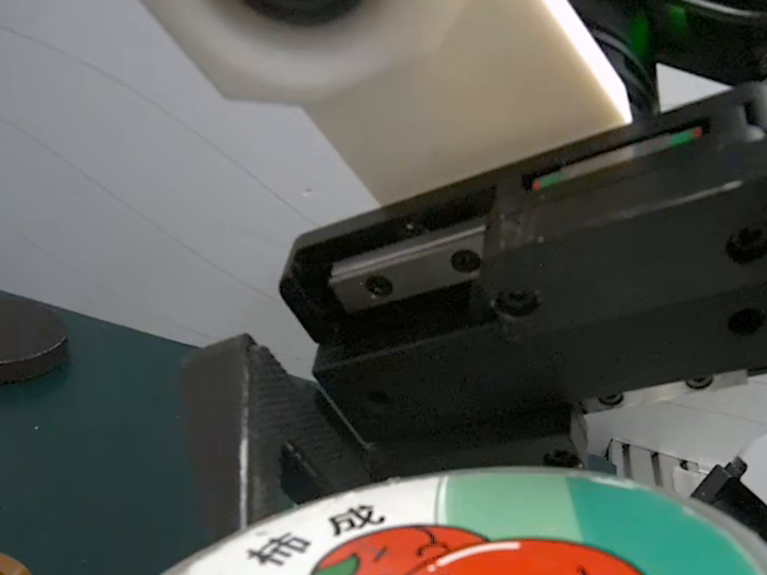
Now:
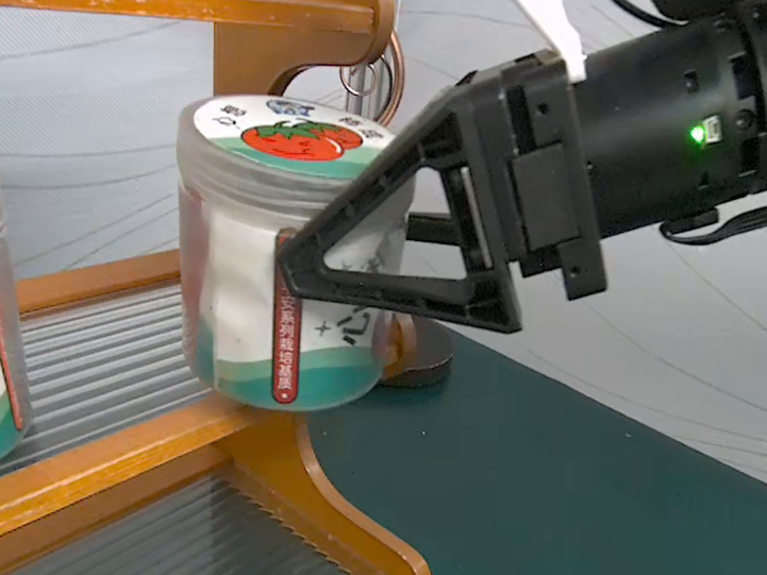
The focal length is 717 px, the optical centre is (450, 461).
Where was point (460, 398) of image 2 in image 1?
[80, 387]
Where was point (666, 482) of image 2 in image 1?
hidden
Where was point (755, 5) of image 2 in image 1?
moved
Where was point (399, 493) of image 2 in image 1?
[6, 498]
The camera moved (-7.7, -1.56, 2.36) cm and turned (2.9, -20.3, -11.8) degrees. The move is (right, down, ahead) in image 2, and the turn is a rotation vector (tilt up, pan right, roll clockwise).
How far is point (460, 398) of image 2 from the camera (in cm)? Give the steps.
Match in image 1: (80, 387)
Lens distortion: small
Corrected for the turn = (80, 387) rotated by (-2.9, 20.3, 11.8) degrees = (378, 388)
Disparity in x = 378 - 460 = -82 px
Pixels from centre = 378 - 450 = -72 px
Depth = (focal length * move right - pixels from centre * move ahead) / disparity = (717 * (-7.7) - (-72) * 2.36) / (-82) = (-5520.9 - (-169.92)) / (-82) = -5350.98 / (-82) = 65.3 cm
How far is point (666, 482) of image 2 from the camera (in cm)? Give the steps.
Match in image 1: hidden, so can't triangulate
Estimated depth ≈ 60.9 cm
